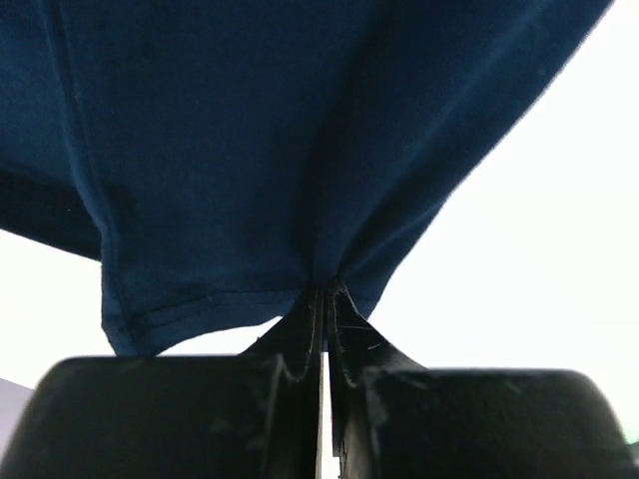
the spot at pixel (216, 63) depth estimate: 9.2 cm
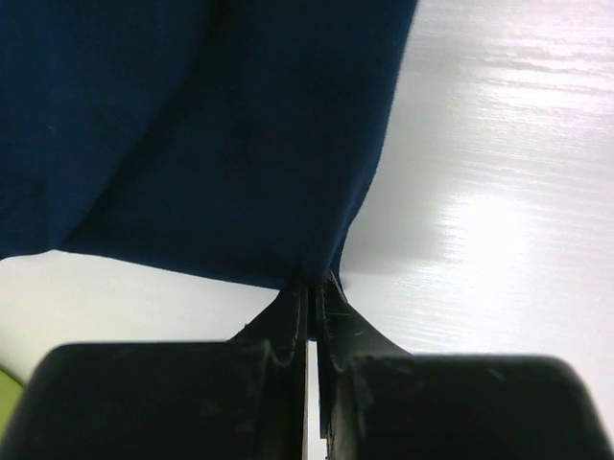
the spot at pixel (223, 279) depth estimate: 16.1 cm
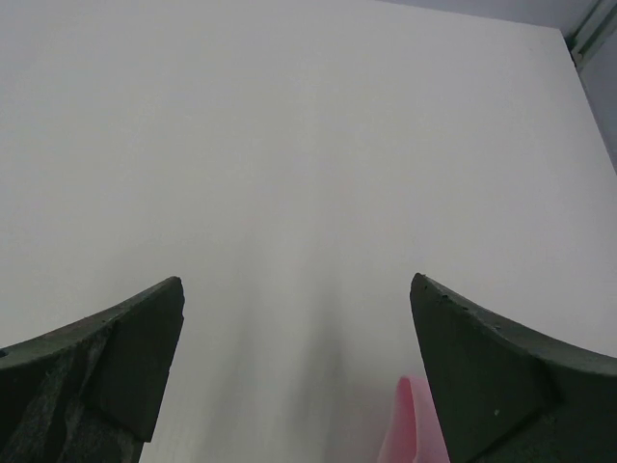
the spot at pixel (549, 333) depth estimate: 24.8 cm
